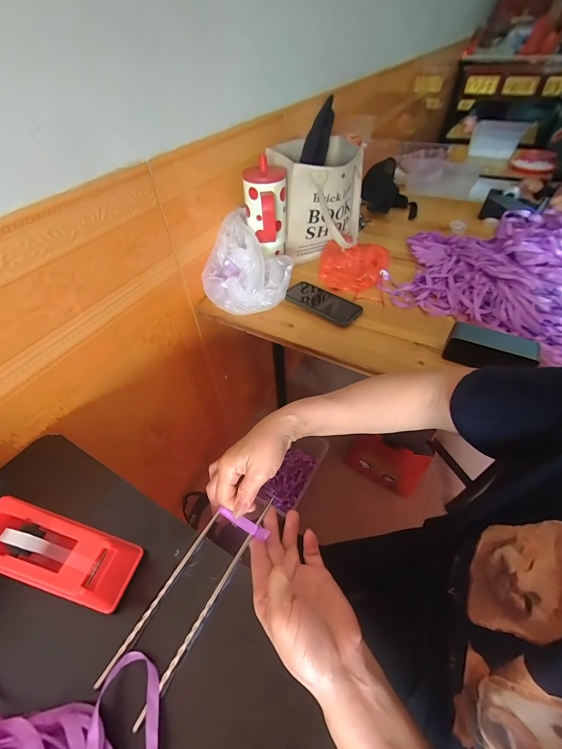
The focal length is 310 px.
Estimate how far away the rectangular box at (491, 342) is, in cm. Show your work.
Edge pixels: (446, 340), (539, 363)
Real size ~ 16.3 cm
Apparent size = sqrt((539 - 446)**2 + (363 - 340)**2) = 96 px
Distance from the camera = focal length * real size / apparent size = 310 * 16.3 / 96 = 52.6 cm
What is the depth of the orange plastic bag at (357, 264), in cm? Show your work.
Edge pixels: (318, 268), (387, 268)
Real size ~ 16.4 cm
Apparent size = 387 - 318 = 69 px
Distance from the camera = focal length * real size / apparent size = 310 * 16.4 / 69 = 73.7 cm
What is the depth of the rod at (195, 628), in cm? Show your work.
Edge pixels: (273, 497), (134, 732)
Real size ~ 28.4 cm
Apparent size = sqrt((273 - 134)**2 + (732 - 497)**2) = 273 px
Distance from the camera = focal length * real size / apparent size = 310 * 28.4 / 273 = 32.2 cm
